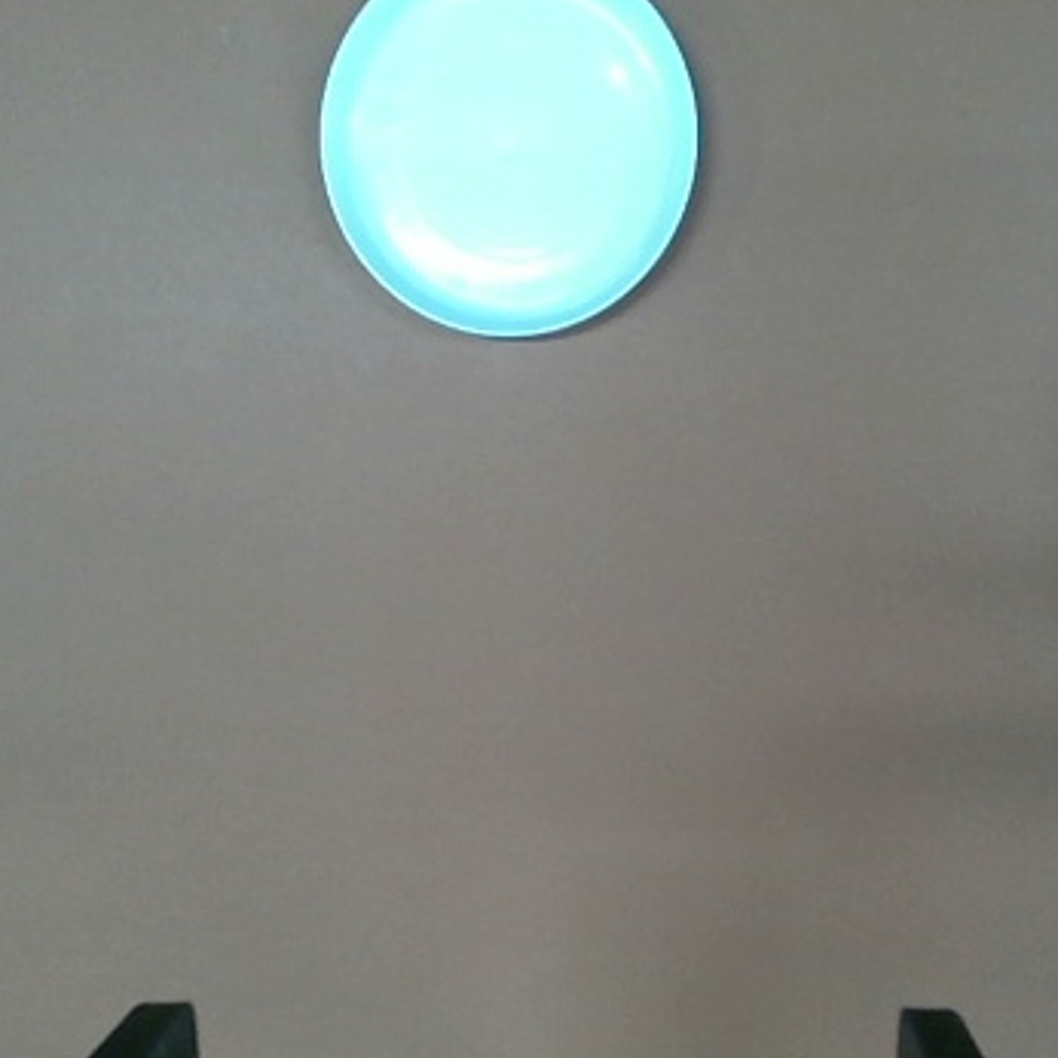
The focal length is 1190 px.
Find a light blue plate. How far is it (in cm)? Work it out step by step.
Pixel: (506, 117)
Edges: (322, 136), (695, 136)
Apparent size = 695 − 322 = 373 px
Physical size ≈ 18.4 cm
Distance from the camera = focal length × physical size ÷ apparent size = 1190 × 18.4 ÷ 373 = 58.7 cm
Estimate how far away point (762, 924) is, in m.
0.665
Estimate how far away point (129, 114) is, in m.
0.600
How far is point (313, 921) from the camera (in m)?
0.680
